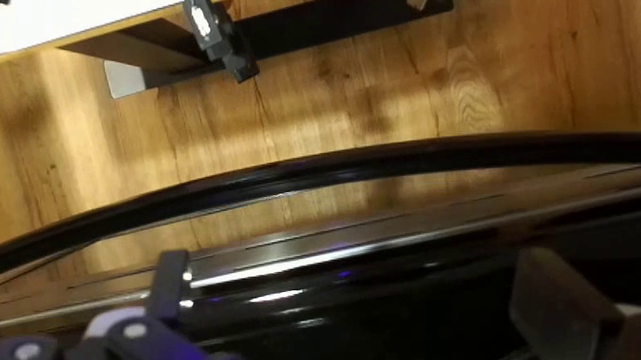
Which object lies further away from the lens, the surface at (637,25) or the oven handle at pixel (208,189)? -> surface at (637,25)
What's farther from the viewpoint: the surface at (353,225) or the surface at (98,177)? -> surface at (98,177)
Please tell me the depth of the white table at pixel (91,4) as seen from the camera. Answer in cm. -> 43.0
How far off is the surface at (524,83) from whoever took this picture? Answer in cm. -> 119.7
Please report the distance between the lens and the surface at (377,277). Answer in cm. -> 33.8
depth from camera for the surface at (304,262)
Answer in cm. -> 35.9
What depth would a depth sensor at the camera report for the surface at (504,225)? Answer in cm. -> 34.8
